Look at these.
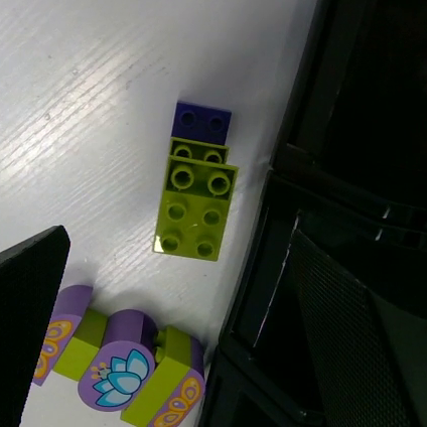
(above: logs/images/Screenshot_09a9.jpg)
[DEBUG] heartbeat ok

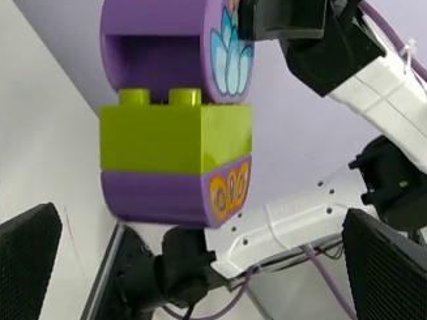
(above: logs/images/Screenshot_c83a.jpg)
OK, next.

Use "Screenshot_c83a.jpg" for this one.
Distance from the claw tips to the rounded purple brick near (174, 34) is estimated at 5 centimetres.
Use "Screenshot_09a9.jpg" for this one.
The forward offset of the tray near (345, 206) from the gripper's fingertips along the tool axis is 3 centimetres.
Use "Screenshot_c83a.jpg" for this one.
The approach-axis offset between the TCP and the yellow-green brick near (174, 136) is 1 centimetre.
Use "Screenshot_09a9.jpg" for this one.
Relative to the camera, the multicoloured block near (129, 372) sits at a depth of 25 centimetres.
